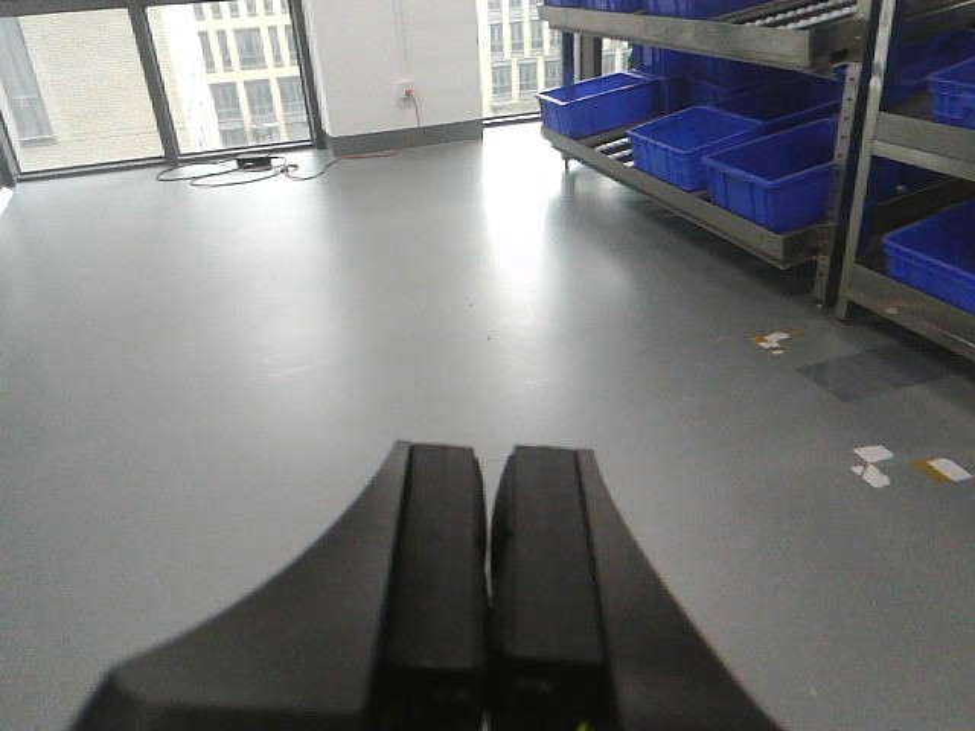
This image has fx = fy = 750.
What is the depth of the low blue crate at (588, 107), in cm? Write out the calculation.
True size ≈ 50.5 cm
Opposite edges: (543, 118), (659, 90)
Size in the image = √((659 - 543)² + (118 - 90)²) = 119 px
Depth = focal length · true size / size in the image = 750 · 50.5 / 119 = 318.3 cm
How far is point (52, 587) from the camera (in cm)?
135.7
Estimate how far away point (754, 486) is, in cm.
147.4
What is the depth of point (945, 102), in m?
1.604
